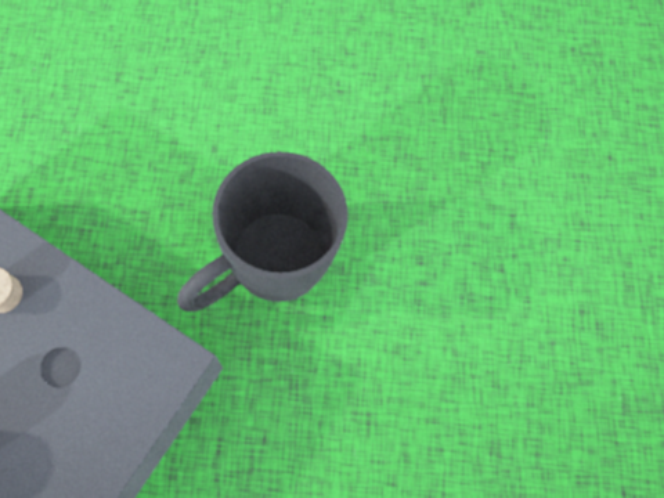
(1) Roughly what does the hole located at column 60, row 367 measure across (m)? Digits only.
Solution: 0.02
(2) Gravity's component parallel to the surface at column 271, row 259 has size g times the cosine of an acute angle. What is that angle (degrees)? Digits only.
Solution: 90
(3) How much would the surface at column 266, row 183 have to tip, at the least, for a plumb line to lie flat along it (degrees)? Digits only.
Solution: 3
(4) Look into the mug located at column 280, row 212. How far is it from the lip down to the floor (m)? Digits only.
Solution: 0.08
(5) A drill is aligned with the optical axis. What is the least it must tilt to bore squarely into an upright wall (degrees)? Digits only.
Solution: 71
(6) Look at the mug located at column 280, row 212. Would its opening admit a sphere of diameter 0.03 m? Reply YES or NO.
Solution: YES.
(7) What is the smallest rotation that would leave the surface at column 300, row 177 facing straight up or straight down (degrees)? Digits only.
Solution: 88
